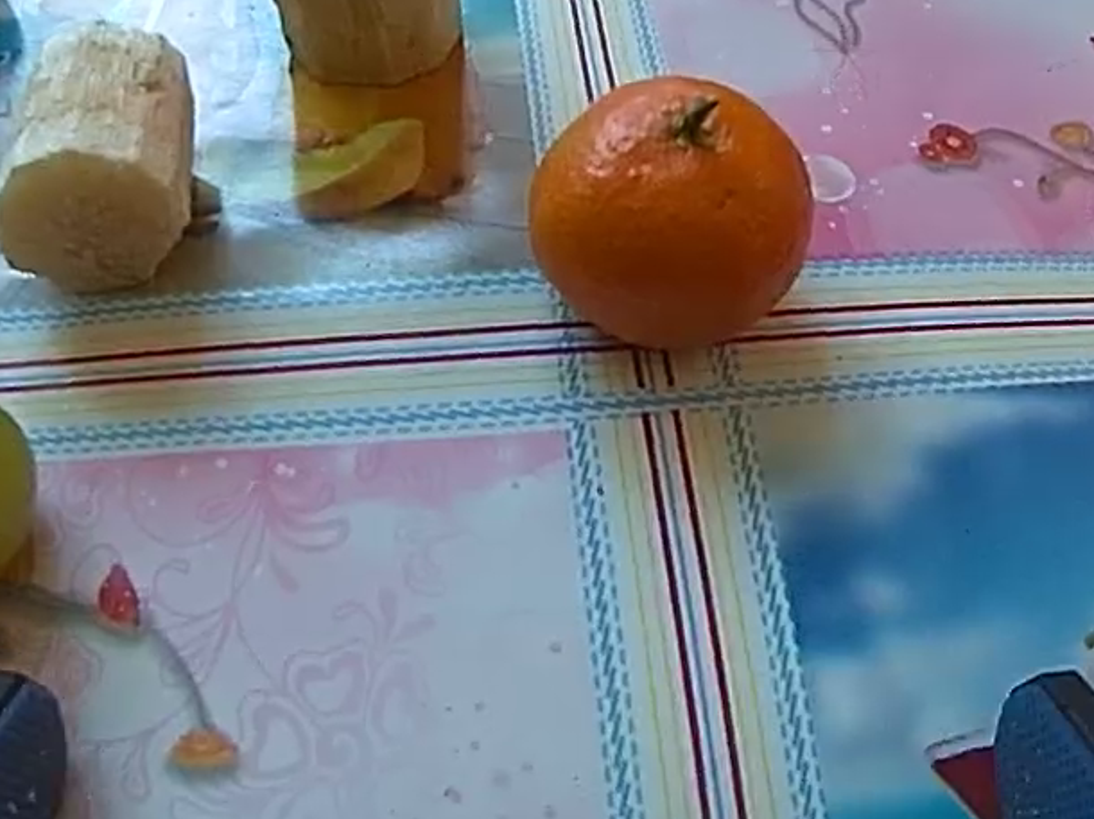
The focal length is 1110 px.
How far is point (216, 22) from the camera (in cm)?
17.1
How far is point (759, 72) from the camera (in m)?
0.165
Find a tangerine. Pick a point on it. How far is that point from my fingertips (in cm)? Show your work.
Where the fingertips would meet: pixel (533, 678), depth ≈ 12.9 cm
Tangerine: pixel (668, 210), depth ≈ 11.6 cm
Ahead = object depth - fingertip depth = 11.6 - 12.9 = -1.3 cm
Right of the fingertips ≈ 1.4 cm
Down from the fingertips ≈ -5.4 cm
Total distance = √(ahead² + right² + down²) = √((-1.3)² + 1.4² + (-5.4)²) = 5.7 cm
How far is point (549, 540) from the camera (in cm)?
12.0
